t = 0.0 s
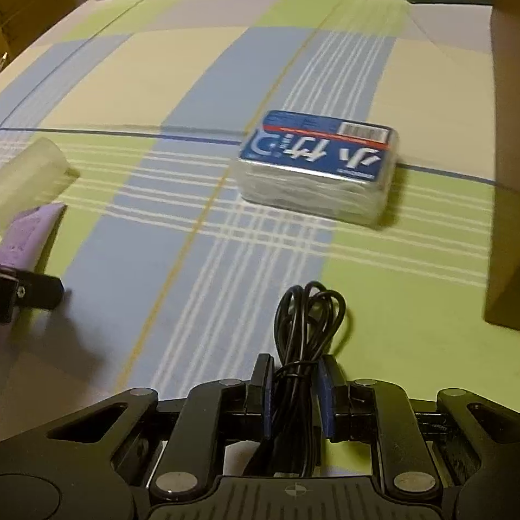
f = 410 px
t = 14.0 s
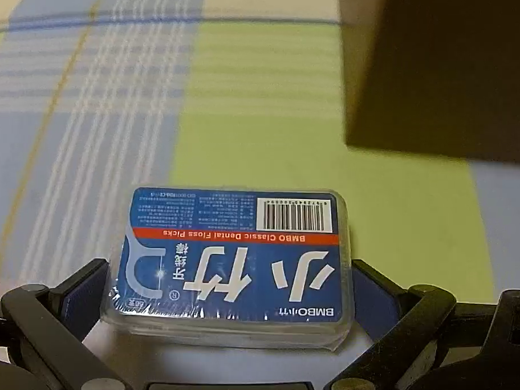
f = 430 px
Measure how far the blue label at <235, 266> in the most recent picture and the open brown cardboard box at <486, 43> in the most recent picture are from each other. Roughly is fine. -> 0.12 m
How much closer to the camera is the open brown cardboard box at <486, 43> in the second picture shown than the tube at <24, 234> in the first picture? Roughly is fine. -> 0.09 m
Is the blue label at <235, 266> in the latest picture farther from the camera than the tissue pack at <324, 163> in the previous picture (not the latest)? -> No
